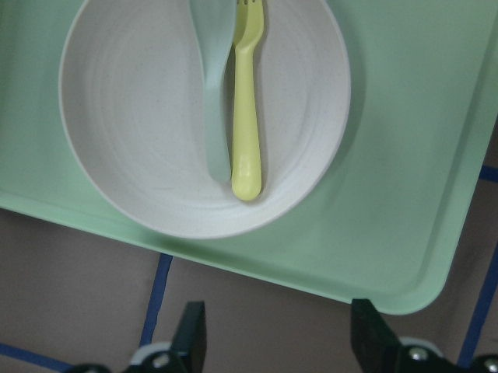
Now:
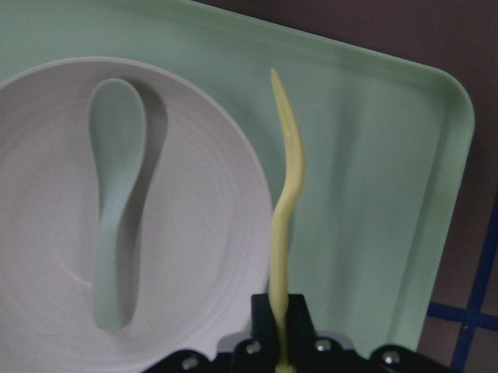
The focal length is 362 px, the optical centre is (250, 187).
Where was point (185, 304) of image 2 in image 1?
[272, 160]
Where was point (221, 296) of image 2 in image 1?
[303, 151]
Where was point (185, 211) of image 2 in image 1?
[269, 81]
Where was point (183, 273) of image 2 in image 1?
[269, 134]
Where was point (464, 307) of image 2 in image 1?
out of view
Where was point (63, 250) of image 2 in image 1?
[170, 119]
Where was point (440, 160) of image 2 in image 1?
out of view
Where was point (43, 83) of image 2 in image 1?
out of view
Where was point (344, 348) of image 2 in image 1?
on the gripper
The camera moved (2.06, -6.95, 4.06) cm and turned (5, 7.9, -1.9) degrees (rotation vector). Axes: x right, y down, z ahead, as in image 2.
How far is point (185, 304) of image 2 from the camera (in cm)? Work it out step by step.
Match in image 1: (272, 160)
Lens distortion: small
With the camera's turn undone = (272, 160) rotated by (-5, -7.9, 1.9) degrees = (222, 192)
Shift in y = 192 − 304 = -112 px
Pixels from centre = 192 − 187 = 5 px
Depth = (focal length × move down − pixels from centre × move ahead) / shift = (362 × (-6.95) − 5 × 4.06) / (-112) = (-2515.9 − 20.3) / (-112) = -2536.2 / (-112) = 22.6 cm
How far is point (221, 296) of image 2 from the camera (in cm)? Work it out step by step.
Match in image 1: (303, 151)
Lens distortion: small
With the camera's turn undone = (303, 151) rotated by (-5, -7.9, 1.9) degrees = (253, 184)
Shift in y = 184 − 296 = -112 px
Pixels from centre = 184 − 187 = -3 px
Depth = (focal length × move down − pixels from centre × move ahead) / shift = (362 × (-6.95) − (-3) × 4.06) / (-112) = (-2515.9 − (-12.18)) / (-112) = -2503.72 / (-112) = 22.4 cm
